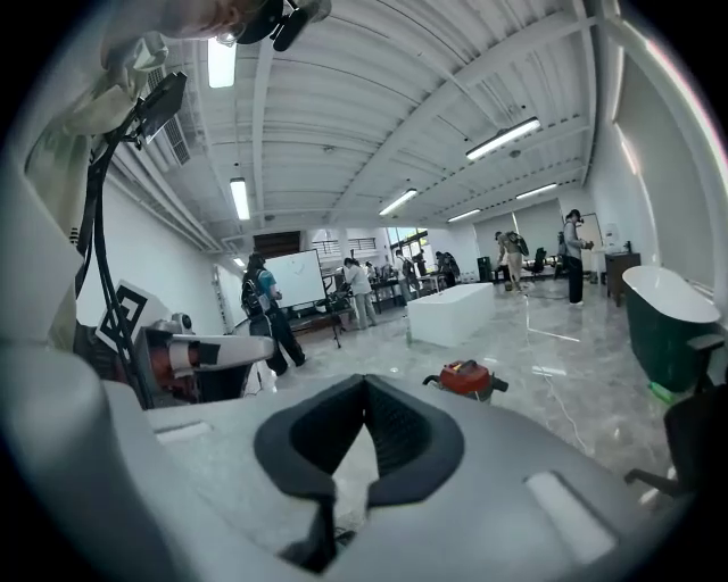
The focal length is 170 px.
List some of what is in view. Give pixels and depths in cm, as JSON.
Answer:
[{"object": "vacuum", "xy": [466, 376], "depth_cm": 74.7}]

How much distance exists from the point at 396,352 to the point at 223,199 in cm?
380.9

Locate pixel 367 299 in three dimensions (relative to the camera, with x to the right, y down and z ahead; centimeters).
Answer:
(3.5, 21.0, 362.7)

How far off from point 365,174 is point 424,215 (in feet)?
9.831

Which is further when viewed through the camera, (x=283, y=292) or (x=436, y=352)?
(x=283, y=292)

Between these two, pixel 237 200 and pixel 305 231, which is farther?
pixel 305 231

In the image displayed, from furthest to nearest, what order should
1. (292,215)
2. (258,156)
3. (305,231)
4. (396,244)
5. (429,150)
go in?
(396,244), (305,231), (292,215), (429,150), (258,156)

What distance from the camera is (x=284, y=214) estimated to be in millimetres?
3546

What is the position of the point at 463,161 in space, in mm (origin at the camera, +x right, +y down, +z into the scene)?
(1855, -2442, 2569)

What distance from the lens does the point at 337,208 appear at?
3530mm

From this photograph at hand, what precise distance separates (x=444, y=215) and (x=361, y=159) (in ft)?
12.133

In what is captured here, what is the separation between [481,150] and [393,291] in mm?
3966

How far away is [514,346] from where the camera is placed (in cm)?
148.9

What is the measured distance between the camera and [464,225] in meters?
5.075

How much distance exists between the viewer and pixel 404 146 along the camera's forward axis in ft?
6.983

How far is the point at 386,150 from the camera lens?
201.8cm

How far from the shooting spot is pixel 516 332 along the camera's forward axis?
1.756m

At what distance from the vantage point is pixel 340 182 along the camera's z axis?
2.873 metres
